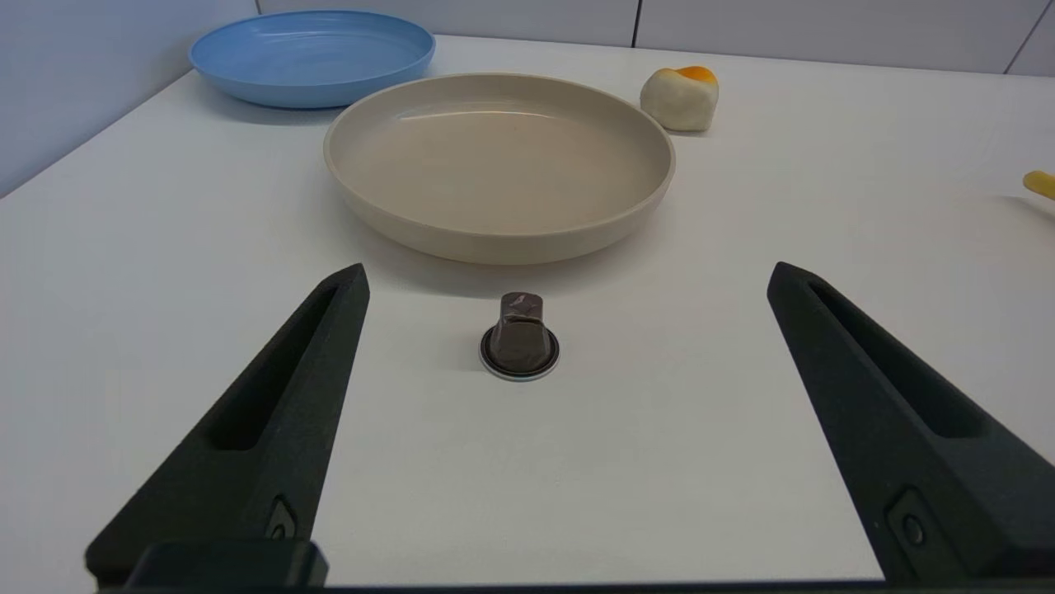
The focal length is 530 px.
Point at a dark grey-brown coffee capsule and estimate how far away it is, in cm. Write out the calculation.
Location: (520, 339)
Opposite edges: (504, 379), (542, 302)
Span in pixels = √((542 − 504)² + (379 − 302)²) = 86 px
Physical span ≈ 3.8 cm
Distance from the camera = focal length × physical span ÷ span in pixels = 530 × 3.8 ÷ 86 = 23.4 cm
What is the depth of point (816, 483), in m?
0.197
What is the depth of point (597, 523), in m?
0.182
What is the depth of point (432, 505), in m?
0.185
